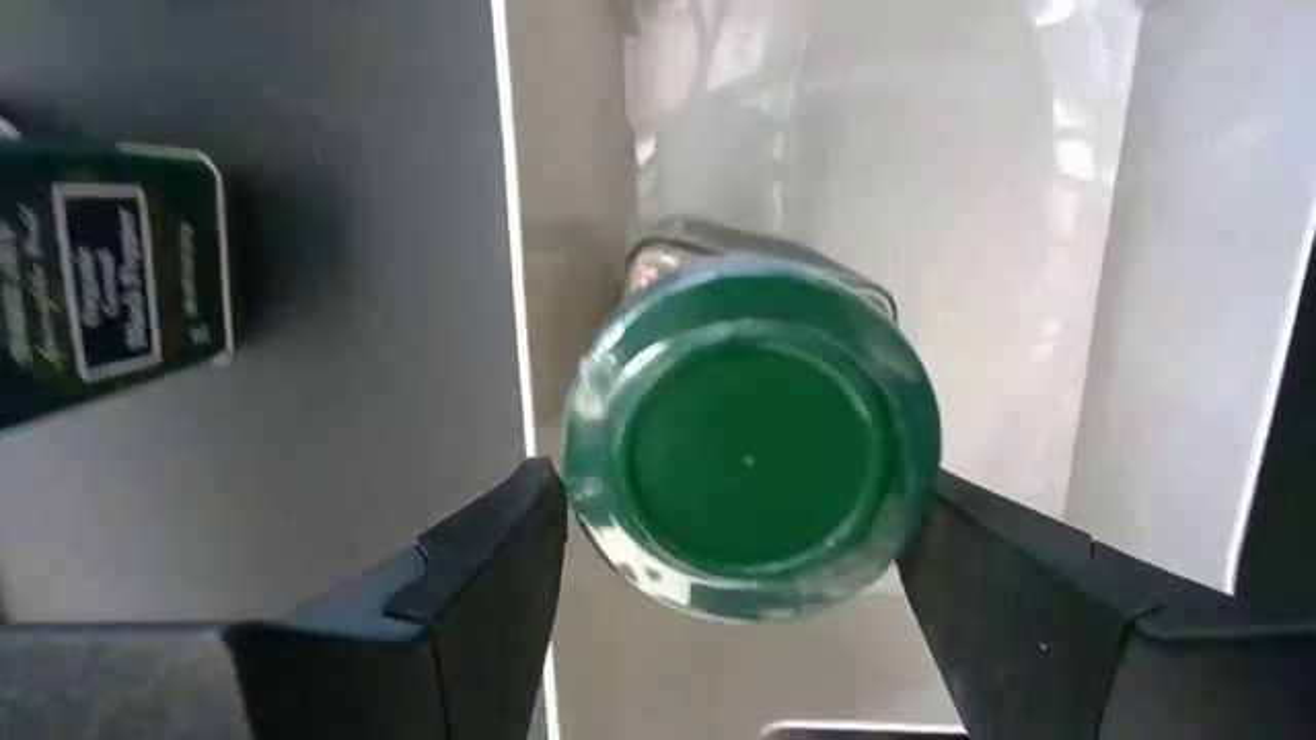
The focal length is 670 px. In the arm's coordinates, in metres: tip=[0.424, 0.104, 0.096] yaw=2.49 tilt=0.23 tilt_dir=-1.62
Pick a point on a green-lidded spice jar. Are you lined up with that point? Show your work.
Green-lidded spice jar: at (751, 453)
Going straight down, the gripper lands at: (725, 492)
Offset right in the picture ≈ 0.004 m
Offset up in the picture ≈ 0.014 m
Picture right, in the arm's axes = (cos(yaw), sin(yaw)) = (cos(2.49), sin(2.49)) = (-0.795, 0.606)
Picture up, in the arm's axes = (-sin(yaw), cos(yaw)) = (-0.606, -0.795)
Move = offset right × picture right + offset up × picture up = 0.004 × (-0.795, 0.606) + 0.014 × (-0.606, -0.795) = (-0.012, -0.009) m
Goal = tip + move = (0.424, 0.104) + (-0.012, -0.009) = (0.412, 0.095) m
Length of the move = √((-0.012)² + (-0.009)²) = 0.015 m
Lined up (within 0.02 m)? 0.015 < 0.02, so yes
